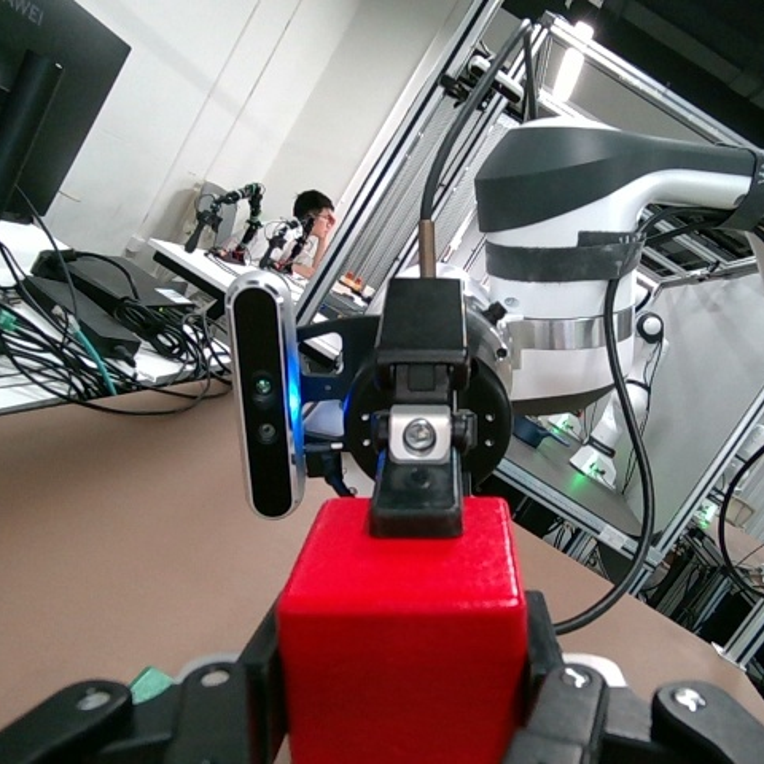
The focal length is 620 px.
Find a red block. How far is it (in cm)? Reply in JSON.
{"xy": [400, 629], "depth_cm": 11.5}
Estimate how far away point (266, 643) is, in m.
0.13
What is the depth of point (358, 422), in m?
0.25
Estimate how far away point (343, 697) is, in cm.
11.9
